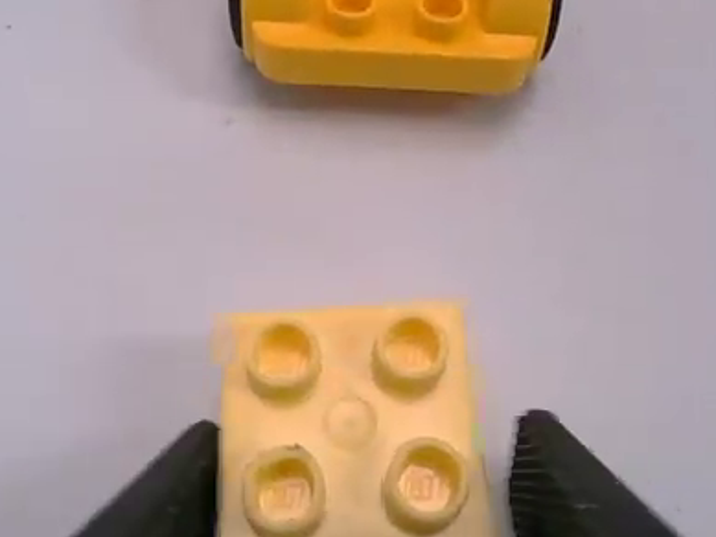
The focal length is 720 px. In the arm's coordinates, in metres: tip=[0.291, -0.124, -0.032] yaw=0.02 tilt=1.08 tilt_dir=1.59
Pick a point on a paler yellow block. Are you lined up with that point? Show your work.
Paler yellow block: pixel (356, 523)
Where the gripper would land if it went straight down: (372, 455)
Offset right in the image ≈ -0.001 m
Offset up in the image ≈ -0.010 m
Image right, in the arm's axes = (cos(yaw), sin(yaw)) = (cos(0.02), sin(0.02)) = (1.000, 0.020)
Image up, in the arm's axes = (-sin(yaw), cos(yaw)) = (-0.020, 1.000)
Move = offset right × image right + offset up × image up = -0.001 × (1.000, 0.020) + (-0.010) × (-0.020, 1.000) = (-0.001, -0.010) m
New position = tip + move = (0.291, -0.124) + (-0.001, -0.010) = (0.290, -0.134) m
Length of the move = √((-0.001)² + (-0.010)²) = 0.010 m
Lined up (within 0.02 m)? 0.010 < 0.02, so yes
